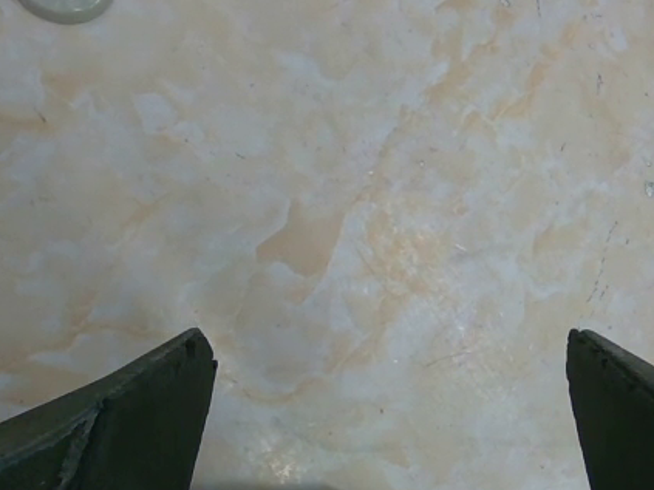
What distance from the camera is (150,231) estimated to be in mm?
246

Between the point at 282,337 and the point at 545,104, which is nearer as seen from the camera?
the point at 282,337

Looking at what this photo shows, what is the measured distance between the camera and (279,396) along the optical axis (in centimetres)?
25.2

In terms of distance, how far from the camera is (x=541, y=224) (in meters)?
0.299

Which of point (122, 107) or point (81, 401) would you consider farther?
point (122, 107)

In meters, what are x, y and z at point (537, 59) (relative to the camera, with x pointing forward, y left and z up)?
(0.310, -0.110, 0.097)

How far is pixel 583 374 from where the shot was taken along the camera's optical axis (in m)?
0.130

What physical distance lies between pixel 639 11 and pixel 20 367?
35.8 centimetres

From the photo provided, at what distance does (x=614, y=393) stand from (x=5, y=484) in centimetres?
10.0

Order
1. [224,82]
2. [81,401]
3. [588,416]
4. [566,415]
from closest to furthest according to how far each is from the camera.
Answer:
[81,401] → [588,416] → [224,82] → [566,415]

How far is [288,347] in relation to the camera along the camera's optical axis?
255 mm

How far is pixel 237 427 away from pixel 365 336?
6.6cm

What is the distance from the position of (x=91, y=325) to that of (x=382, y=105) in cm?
15.6

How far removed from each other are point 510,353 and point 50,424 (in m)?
0.233

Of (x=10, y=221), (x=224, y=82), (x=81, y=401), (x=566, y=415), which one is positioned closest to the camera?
(x=81, y=401)

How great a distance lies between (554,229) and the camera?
0.301 m

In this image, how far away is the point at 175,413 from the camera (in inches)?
5.00

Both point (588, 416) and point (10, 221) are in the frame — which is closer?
point (588, 416)

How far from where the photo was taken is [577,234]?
0.304 m

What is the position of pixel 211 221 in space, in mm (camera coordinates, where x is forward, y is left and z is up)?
(253, 47, 9)

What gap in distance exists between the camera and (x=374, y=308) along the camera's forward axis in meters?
0.268

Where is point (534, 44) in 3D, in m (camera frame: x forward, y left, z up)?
(0.311, -0.109, 0.106)

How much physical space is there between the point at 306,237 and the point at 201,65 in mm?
84
